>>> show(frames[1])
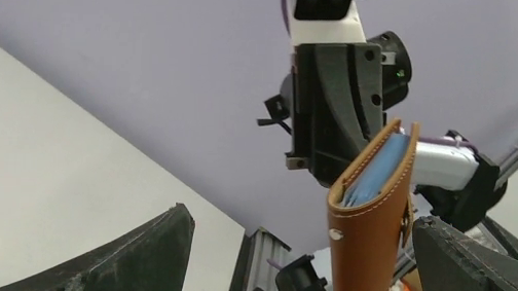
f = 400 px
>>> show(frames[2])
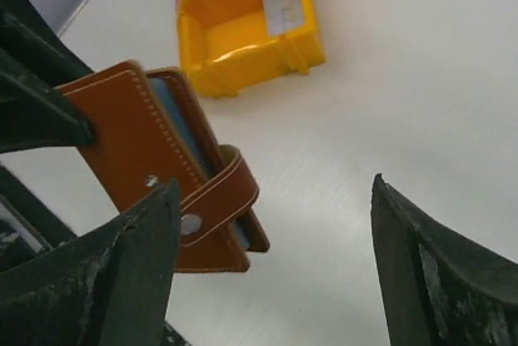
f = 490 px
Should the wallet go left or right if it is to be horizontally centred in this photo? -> Right
